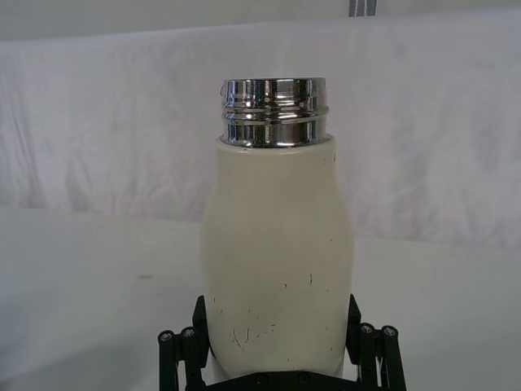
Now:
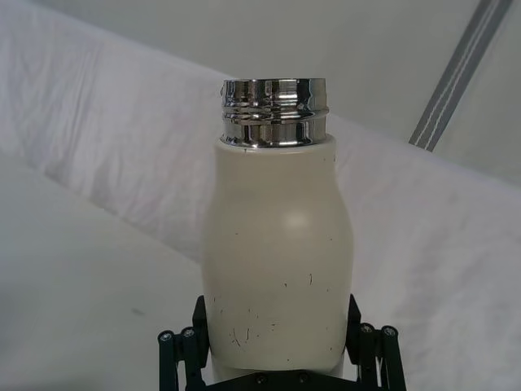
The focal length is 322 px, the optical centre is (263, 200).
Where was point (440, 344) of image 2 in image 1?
[444, 197]
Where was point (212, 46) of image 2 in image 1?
[123, 19]
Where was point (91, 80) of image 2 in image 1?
[17, 96]
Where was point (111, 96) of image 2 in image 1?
[43, 104]
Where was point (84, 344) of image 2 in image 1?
[100, 315]
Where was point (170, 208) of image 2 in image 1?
[147, 186]
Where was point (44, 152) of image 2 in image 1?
[10, 189]
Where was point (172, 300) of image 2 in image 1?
[175, 256]
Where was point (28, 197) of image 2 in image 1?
[8, 229]
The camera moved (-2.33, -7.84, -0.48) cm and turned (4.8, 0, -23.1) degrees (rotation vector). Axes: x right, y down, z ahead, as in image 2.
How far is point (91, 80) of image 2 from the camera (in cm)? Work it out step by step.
Match in image 1: (17, 96)
Lens distortion: small
Corrected for the turn = (17, 96) rotated by (-4.8, 0, 23.1) degrees = (79, 40)
Parallax in y = 40 - 80 = -40 px
Pixels from centre = 40 - 200 = -160 px
Depth = (focal length × move down - pixels from centre × move ahead) / parallax = (322 × (-7.84) - (-160) × (-0.48)) / (-40) = (-2524.48 - 76.8) / (-40) = -2601.28 / (-40) = 65.0 cm
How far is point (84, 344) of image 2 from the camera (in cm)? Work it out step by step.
Match in image 1: (100, 315)
Lens distortion: small
Corrected for the turn = (100, 315) rotated by (-4.8, 0, 23.1) degrees = (58, 269)
Parallax in y = 269 - 344 = -75 px
Pixels from centre = 269 - 200 = 69 px
Depth = (focal length × move down - pixels from centre × move ahead) / parallax = (322 × (-7.84) - 69 × (-0.48)) / (-75) = (-2524.48 - (-33.12)) / (-75) = -2491.36 / (-75) = 33.2 cm
